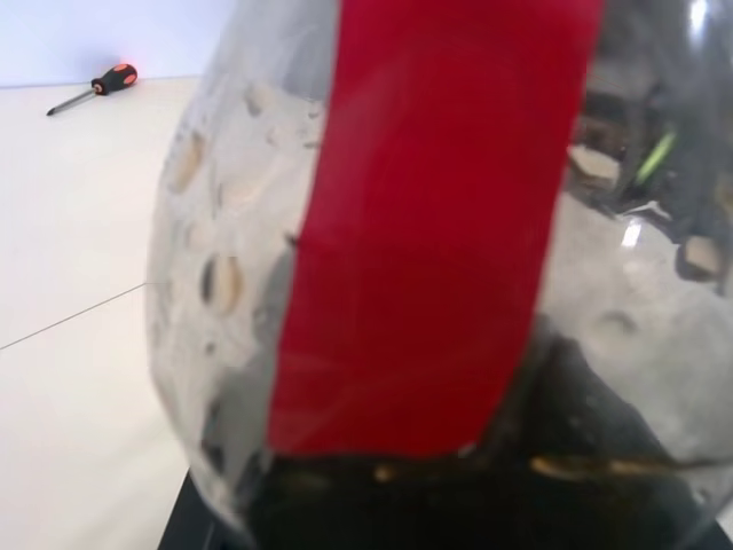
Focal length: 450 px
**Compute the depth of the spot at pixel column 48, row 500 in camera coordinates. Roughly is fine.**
7 inches.

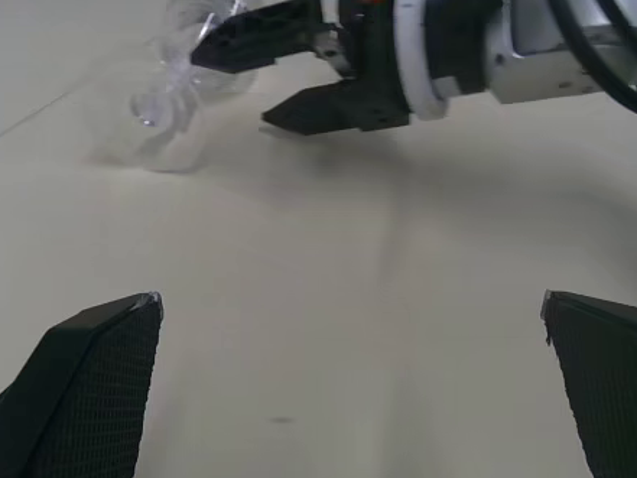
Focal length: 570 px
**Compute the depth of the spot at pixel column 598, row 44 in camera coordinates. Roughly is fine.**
9 inches.

